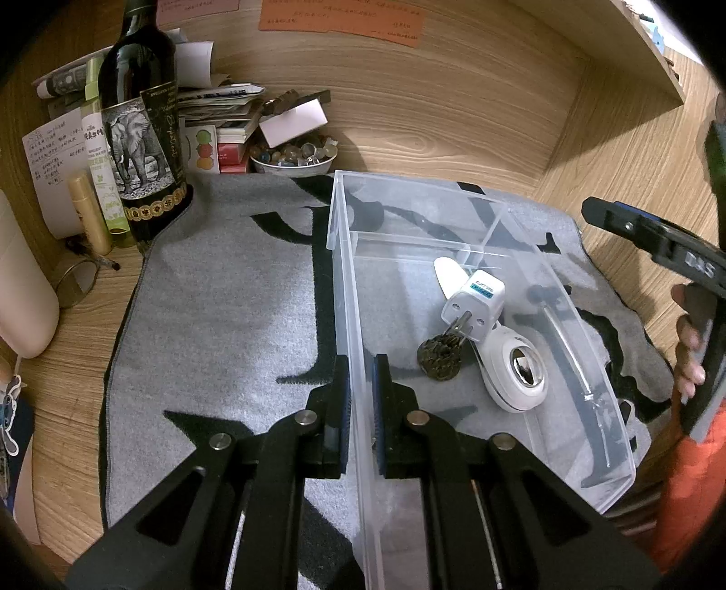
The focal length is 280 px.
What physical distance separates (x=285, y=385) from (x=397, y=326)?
0.094m

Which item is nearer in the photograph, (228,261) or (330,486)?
(330,486)

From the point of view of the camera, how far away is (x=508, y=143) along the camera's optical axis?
0.388m

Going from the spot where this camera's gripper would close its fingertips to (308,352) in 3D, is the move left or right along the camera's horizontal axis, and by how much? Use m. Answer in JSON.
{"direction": "left", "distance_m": 0.036}

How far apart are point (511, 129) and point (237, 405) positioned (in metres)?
0.527

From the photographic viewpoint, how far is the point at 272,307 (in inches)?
7.90

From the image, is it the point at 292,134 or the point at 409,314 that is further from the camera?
the point at 292,134

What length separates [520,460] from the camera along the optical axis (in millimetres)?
56

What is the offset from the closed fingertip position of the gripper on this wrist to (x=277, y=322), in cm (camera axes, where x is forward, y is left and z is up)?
(6.3, 6.1, 1.5)

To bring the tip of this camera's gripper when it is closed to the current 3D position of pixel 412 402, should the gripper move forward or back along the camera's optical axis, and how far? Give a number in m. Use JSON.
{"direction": "back", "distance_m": 0.041}

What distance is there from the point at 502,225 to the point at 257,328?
23.1 centimetres

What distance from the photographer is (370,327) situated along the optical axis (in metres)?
0.206

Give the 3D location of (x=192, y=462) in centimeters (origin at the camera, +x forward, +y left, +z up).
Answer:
(5.4, 4.6, -4.5)

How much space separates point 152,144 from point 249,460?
224 millimetres

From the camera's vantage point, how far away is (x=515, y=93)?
31.3 centimetres

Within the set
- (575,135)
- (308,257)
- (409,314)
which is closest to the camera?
(409,314)

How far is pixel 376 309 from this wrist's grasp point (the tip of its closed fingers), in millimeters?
91

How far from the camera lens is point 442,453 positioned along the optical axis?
2.48 inches

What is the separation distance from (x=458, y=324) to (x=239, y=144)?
0.876 ft

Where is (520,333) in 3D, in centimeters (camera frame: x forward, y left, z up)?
(21.5, -13.8, -3.5)

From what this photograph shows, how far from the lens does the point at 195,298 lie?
0.192m

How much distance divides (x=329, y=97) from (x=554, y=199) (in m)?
0.434

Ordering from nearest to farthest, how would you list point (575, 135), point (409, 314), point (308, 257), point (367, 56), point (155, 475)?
point (155, 475) < point (409, 314) < point (308, 257) < point (367, 56) < point (575, 135)

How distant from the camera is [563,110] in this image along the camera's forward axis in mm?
326

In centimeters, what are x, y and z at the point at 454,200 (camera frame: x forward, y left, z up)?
(22.3, -7.9, 8.1)

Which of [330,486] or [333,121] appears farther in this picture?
[333,121]

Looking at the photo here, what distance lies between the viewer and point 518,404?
15.4 centimetres
